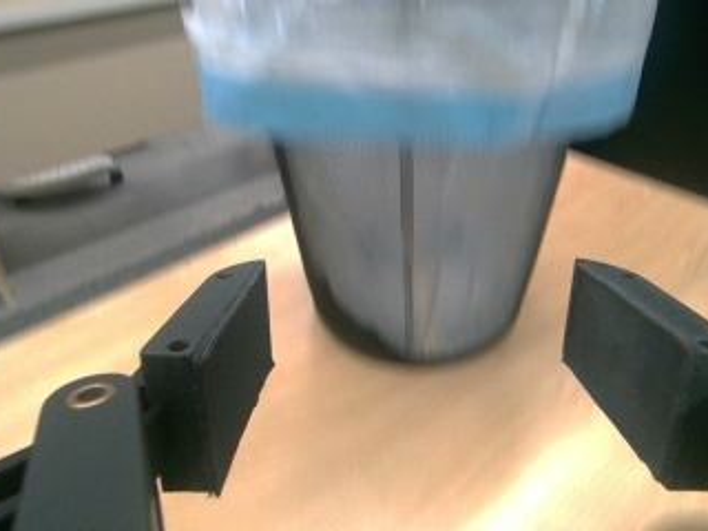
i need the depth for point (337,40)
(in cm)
20.2 cm
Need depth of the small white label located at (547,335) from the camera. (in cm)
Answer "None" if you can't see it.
None
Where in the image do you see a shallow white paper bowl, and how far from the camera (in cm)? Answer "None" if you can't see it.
None
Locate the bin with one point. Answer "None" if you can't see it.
(419,222)
